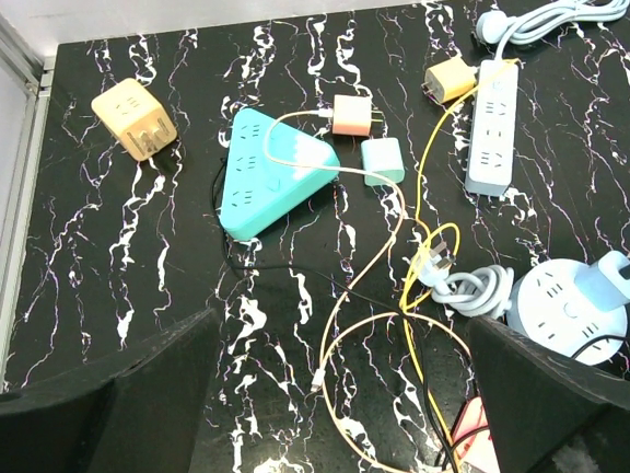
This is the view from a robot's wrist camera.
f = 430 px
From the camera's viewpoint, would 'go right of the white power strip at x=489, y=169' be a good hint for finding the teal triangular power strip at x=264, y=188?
no
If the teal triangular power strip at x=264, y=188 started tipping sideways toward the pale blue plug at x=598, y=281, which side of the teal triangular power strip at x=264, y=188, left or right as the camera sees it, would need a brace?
right
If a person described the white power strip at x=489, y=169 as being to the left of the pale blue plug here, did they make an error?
no
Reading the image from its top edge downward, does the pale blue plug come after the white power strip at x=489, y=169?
yes
